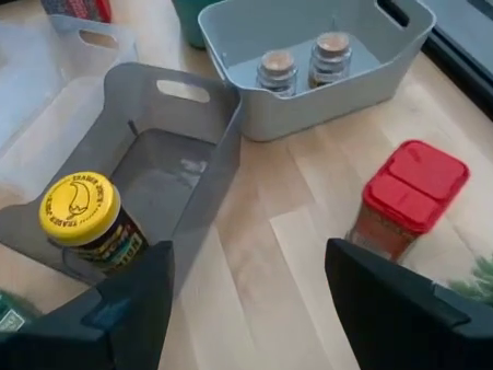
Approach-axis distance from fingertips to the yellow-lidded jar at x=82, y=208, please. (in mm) 106 millimetres
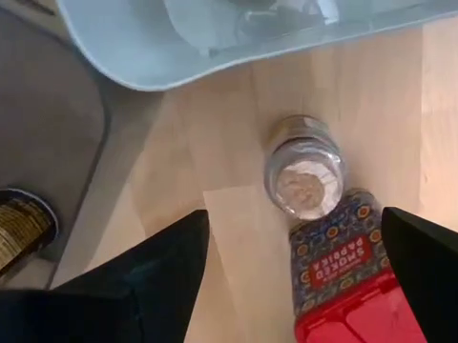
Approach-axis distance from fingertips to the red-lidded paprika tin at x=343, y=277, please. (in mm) 30 millimetres
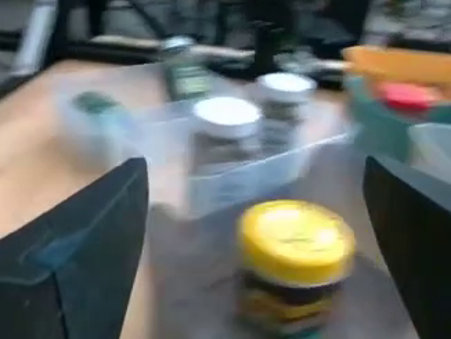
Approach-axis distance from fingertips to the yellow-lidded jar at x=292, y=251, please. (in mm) 61 millimetres
